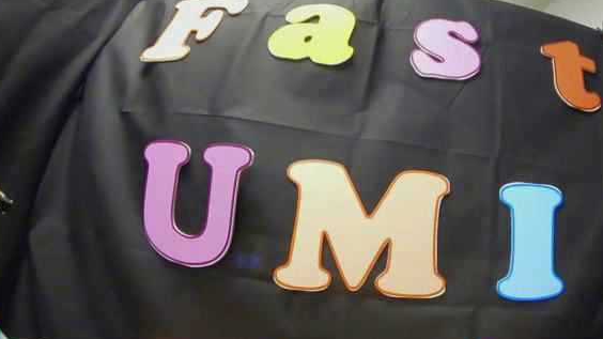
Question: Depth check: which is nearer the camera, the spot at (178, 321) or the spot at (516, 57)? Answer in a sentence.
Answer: Out of the spot at (178, 321) and the spot at (516, 57), closest to the camera is the spot at (178, 321).

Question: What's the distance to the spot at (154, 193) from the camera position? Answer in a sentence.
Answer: From the lens, the spot at (154, 193) is about 0.81 metres away.

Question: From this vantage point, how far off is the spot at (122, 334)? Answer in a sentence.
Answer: The spot at (122, 334) sits 0.73 metres from the camera.

